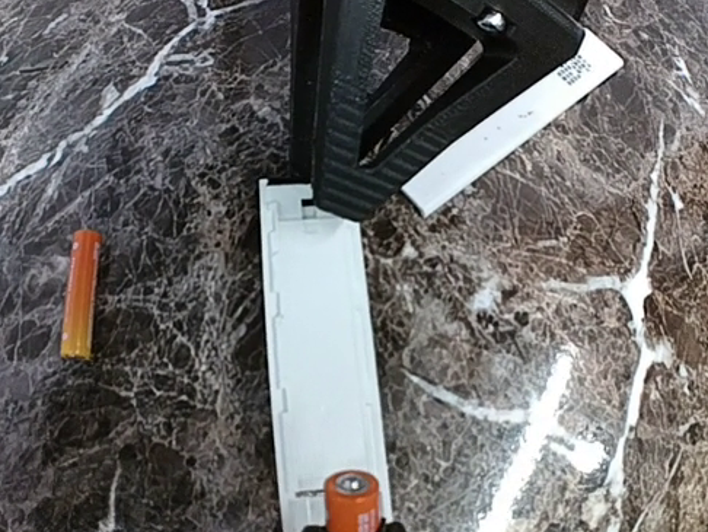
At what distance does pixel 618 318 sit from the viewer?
172 millimetres

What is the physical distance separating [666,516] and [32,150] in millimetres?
286

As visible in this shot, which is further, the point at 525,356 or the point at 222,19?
the point at 222,19

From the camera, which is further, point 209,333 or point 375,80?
point 375,80

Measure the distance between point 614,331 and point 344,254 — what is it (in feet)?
0.35

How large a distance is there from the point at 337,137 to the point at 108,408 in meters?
0.11

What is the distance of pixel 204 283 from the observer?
160mm

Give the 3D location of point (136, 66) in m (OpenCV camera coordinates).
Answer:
(-0.093, -0.086, 0.190)

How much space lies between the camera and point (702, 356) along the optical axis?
6.71 inches

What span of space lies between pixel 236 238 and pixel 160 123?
6.0 cm

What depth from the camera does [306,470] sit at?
122 millimetres

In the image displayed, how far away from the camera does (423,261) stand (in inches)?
6.73

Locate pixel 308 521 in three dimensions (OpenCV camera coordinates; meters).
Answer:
(-0.012, 0.066, 0.118)

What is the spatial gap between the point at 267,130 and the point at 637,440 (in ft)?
0.59

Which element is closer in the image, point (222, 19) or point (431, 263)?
point (431, 263)

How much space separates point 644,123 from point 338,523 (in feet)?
0.74

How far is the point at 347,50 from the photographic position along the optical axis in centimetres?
10.6

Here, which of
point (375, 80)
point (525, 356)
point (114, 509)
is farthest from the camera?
point (375, 80)

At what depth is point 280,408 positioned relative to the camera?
5.00 inches

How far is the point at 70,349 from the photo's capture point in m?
0.14

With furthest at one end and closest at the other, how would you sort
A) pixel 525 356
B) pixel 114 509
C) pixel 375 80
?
pixel 375 80 → pixel 525 356 → pixel 114 509

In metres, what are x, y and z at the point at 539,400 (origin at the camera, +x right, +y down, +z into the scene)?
(0.063, 0.045, 0.158)

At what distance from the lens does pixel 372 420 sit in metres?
0.13
